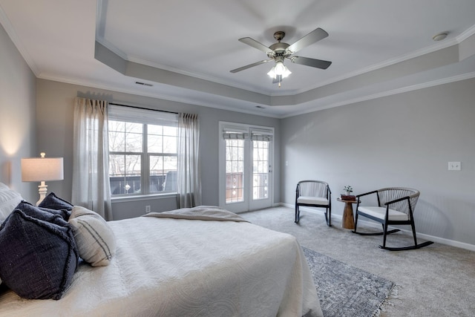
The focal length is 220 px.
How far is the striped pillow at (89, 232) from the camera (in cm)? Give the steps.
Edges: (81, 206), (100, 266)
Physical size ≈ 38.9 cm
Size in pixels = √((100 - 81)² + (266 - 206)²) = 63 px
Distance from the camera = focal length · physical size / size in pixels = 220 · 38.9 / 63 = 135.8 cm
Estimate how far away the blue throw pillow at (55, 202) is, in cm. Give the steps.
Edges: (41, 201), (73, 206)
Physical size ≈ 24.4 cm
Size in pixels = √((73 - 41)² + (206 - 201)²) = 32 px
Distance from the camera = focal length · physical size / size in pixels = 220 · 24.4 / 32 = 167.8 cm
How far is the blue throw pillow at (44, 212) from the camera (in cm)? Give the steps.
Edges: (15, 207), (67, 220)
Physical size ≈ 30.8 cm
Size in pixels = √((67 - 15)² + (220 - 207)²) = 54 px
Distance from the camera = focal length · physical size / size in pixels = 220 · 30.8 / 54 = 125.5 cm
